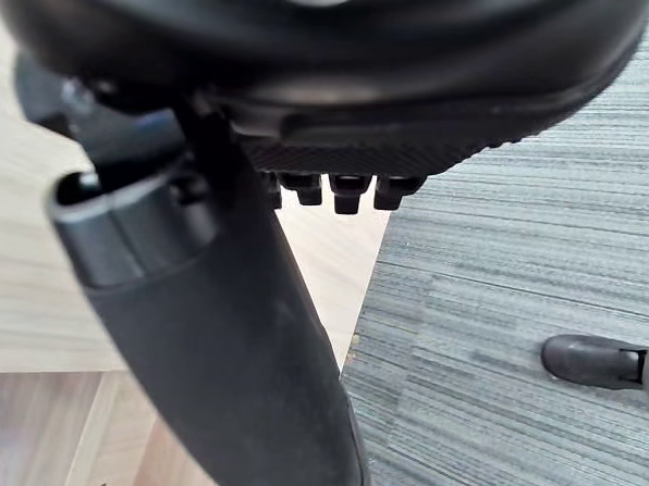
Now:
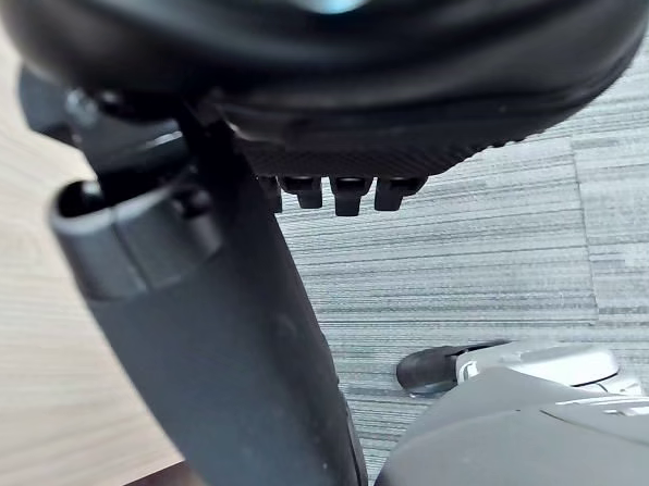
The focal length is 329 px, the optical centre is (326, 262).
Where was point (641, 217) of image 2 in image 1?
out of view
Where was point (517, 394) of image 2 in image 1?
out of view
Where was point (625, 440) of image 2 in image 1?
out of view
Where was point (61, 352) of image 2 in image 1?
hidden
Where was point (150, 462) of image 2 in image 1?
hidden
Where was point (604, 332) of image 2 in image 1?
out of view
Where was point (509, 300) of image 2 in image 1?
out of view
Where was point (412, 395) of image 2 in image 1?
[552, 378]
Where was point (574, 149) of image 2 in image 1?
out of view
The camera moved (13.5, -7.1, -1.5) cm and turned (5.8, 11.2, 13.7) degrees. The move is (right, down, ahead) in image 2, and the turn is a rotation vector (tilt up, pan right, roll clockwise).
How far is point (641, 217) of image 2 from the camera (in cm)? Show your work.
In image 1: out of view, so can't triangulate
Depth by eye ≈ 51.6 cm
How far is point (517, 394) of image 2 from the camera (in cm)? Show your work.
In image 1: out of view, so can't triangulate
Depth by eye ≈ 16.6 cm
